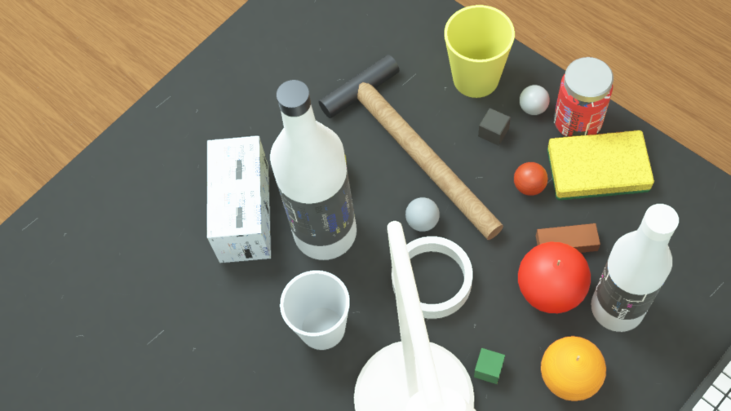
Q1. What distance separates point column 413, row 55 from the camera (m)?
A1. 1.259 m

Q2. Estimate the true distance between the ball at column 530, row 178 and point column 413, row 55. Use m.
A2. 0.250 m

Q3. Camera-to-point column 70, row 8 range (m)?
A3. 2.323 m

Q4. How far is the ball at column 530, row 178 beyond the bottle at column 635, row 271 as seen from the camera (m)?
A4. 0.184 m

